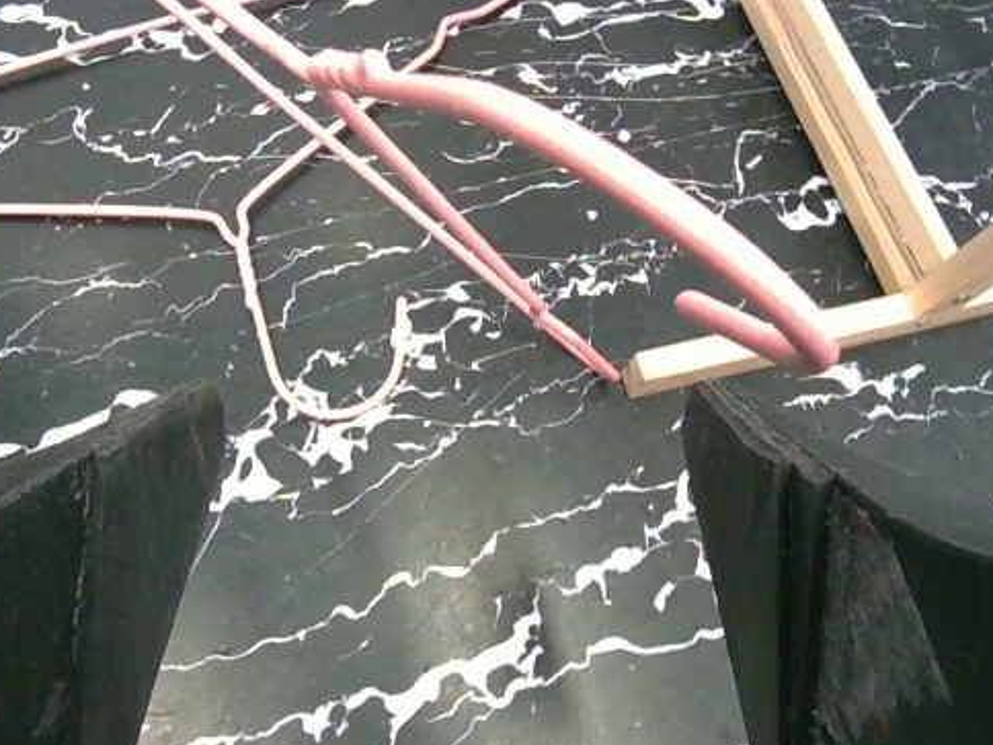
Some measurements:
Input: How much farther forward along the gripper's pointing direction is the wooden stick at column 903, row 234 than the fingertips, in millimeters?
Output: 157 mm
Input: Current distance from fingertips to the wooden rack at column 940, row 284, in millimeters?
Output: 257 mm
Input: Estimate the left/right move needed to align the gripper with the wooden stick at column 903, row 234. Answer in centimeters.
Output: 18.5 cm right
